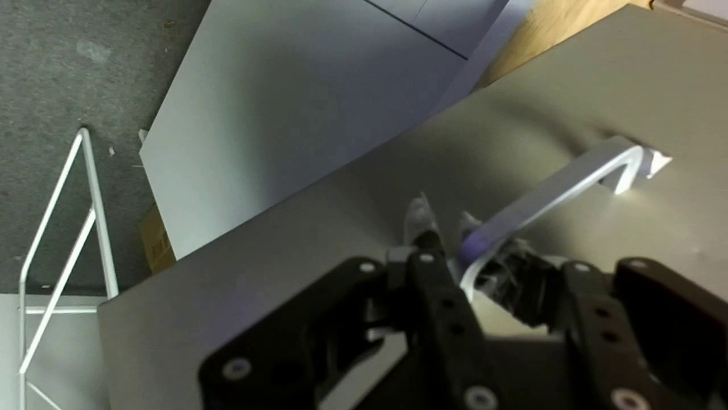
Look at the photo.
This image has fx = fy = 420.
which one is more distant the spot at (490, 253) or the white metal rail seen at (62, 228)
The white metal rail seen at (62, 228) is further.

What is the depth value of the spot at (271, 316) (mm)?
The camera is 99 mm from the spot at (271, 316).

Need depth of the spot at (114, 82) from the camera. [mm]
1041 mm from the camera.

